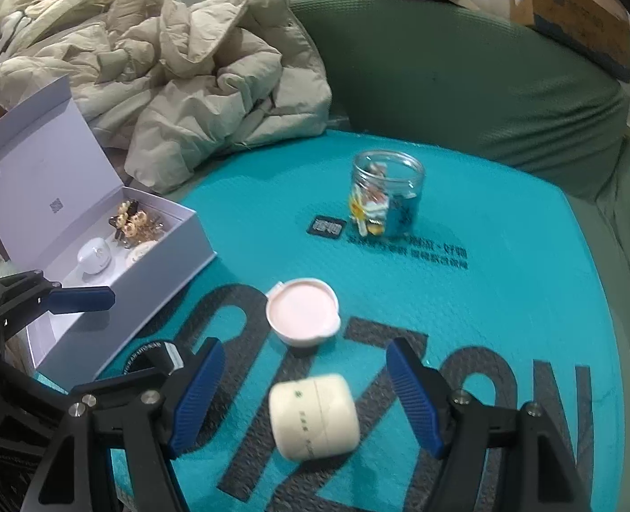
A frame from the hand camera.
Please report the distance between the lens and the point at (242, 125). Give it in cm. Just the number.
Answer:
44.7
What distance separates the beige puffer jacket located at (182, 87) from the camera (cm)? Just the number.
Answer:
37.3
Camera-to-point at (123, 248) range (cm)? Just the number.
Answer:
31.3
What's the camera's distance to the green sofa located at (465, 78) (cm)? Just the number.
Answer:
39.5
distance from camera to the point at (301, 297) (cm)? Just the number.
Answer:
22.8
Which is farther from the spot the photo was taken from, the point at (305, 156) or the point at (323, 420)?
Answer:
point at (305, 156)
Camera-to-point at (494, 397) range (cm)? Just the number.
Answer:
16.6
